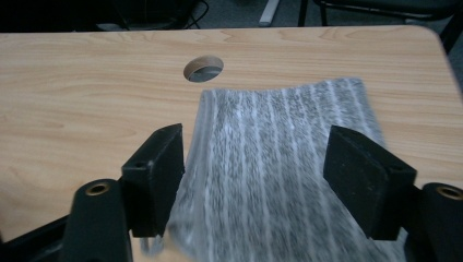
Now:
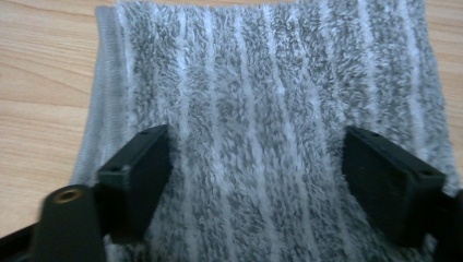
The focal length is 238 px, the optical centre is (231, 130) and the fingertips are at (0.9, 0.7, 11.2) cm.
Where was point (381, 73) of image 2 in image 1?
[344, 114]
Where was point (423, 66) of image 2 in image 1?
[364, 110]
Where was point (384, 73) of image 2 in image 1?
[345, 114]
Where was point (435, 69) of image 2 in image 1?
[372, 113]
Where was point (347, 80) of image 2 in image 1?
[328, 119]
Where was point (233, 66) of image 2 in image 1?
[266, 117]
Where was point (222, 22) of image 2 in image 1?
[260, 97]
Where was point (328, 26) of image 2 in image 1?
[314, 96]
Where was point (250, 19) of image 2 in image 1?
[275, 95]
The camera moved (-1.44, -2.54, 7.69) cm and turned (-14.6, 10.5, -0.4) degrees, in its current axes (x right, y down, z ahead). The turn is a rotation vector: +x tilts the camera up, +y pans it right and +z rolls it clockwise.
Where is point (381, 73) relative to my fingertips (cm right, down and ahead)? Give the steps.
In image 1: (344, 114)
Lens distortion: small
With the camera's turn undone = (344, 114) rotated by (14.6, -10.5, 0.4) degrees = (299, 54)
Shift in x = 299 − 381 = -82 px
Pixels from centre = 299 − 231 = 68 px
Depth = (focal length × move right − pixels from centre × move ahead) ÷ shift = (238 × (-1.44) − 68 × 7.69) ÷ (-82) = (-342.72 − 522.92) ÷ (-82) = -865.64 ÷ (-82) = 10.6 cm
Right of the camera = (x − centre x) × depth ÷ focal length = (381 − 231) × 10.6 ÷ 238 = 6.7 cm
Down from the camera = (y − centre y) × depth ÷ focal length = (73 − 130) × 10.6 ÷ 238 = -2.5 cm
Offset = (right, down, depth) − fingertips = (6.7, -2.5, 10.6) − (0.9, 0.7, 11.2) = (5.8, -3.2, -0.6) cm
Between the fingers? no
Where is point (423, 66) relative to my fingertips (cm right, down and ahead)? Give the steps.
In image 1: (364, 110)
Lens distortion: small
With the camera's turn undone = (364, 110) rotated by (14.6, -10.5, 0.4) degrees = (317, 51)
Shift in x = 317 − 423 = -106 px
Pixels from centre = 317 − 231 = 86 px
Depth = (focal length × move right − pixels from centre × move ahead) ÷ shift = (238 × (-1.44) − 86 × 7.69) ÷ (-106) = (-342.72 − 661.34) ÷ (-106) = -1004.06 ÷ (-106) = 9.5 cm
Right of the camera = (x − centre x) × depth ÷ focal length = (423 − 231) × 9.5 ÷ 238 = 7.7 cm
Down from the camera = (y − centre y) × depth ÷ focal length = (66 − 130) × 9.5 ÷ 238 = -2.6 cm
Offset = (right, down, depth) − fingertips = (7.7, -2.6, 9.5) − (0.9, 0.7, 11.2) = (6.8, -3.3, -1.7) cm
Between the fingers? no
